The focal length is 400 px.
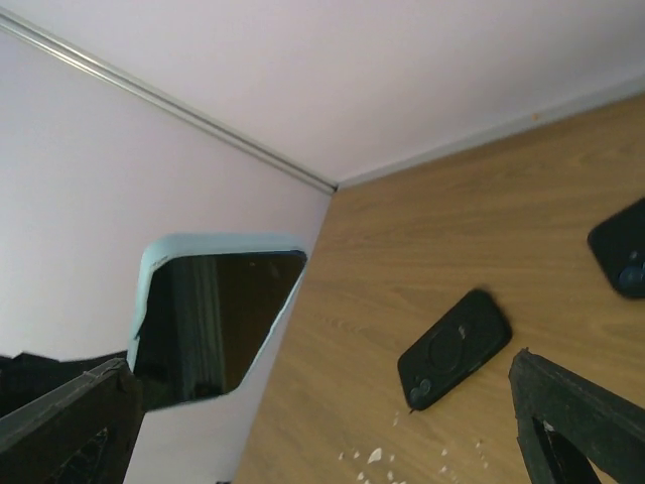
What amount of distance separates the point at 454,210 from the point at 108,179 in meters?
0.664

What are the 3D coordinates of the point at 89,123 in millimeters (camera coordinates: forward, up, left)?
(776, 238, 467)

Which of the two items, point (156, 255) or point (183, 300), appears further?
point (183, 300)

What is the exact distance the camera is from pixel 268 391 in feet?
2.728

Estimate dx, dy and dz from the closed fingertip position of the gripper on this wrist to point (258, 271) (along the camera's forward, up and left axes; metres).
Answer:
(0.087, 0.020, 0.031)

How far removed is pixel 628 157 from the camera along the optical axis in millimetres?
355

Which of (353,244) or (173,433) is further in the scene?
(173,433)

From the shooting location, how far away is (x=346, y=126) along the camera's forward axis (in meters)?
0.680

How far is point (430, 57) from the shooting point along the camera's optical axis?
457 millimetres

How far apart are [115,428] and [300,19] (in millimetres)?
495

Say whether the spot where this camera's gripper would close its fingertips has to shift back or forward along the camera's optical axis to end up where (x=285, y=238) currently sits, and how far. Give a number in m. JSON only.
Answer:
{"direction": "forward", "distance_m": 0.088}

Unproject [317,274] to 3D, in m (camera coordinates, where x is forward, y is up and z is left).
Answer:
(0.843, -0.066, 0.013)

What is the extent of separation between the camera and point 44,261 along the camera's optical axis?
28.95 inches

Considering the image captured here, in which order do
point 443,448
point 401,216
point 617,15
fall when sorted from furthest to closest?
point 401,216 → point 443,448 → point 617,15

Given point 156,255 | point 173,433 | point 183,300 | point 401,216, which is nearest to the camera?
point 156,255

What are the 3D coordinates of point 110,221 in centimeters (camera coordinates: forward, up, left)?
(78.4, 4.5, 42.8)

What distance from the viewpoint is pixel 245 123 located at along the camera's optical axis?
2.704 ft

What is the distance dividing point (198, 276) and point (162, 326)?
0.037 m

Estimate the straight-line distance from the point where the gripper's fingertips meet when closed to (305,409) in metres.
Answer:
0.629

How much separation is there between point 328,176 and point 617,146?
2.079 feet

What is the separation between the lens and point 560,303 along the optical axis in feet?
1.173

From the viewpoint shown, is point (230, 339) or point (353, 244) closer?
point (230, 339)

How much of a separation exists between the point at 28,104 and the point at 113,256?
322mm

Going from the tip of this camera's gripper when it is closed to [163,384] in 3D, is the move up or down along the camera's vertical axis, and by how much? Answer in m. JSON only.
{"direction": "down", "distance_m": 0.048}

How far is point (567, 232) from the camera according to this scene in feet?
1.241

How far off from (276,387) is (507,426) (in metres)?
0.535

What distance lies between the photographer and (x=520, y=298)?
15.56 inches
